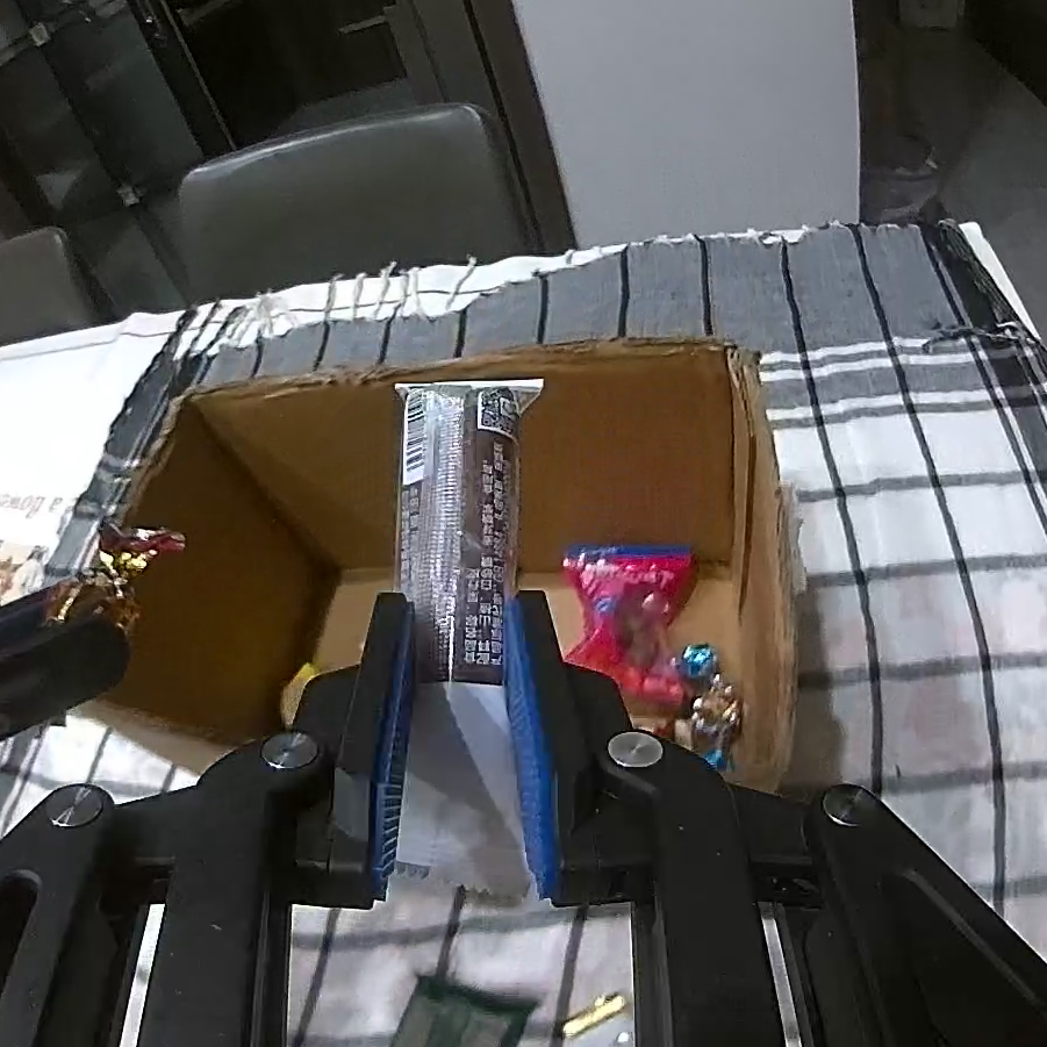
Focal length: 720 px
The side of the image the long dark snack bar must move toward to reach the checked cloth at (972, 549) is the right.
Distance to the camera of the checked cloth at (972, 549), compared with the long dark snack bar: farther.
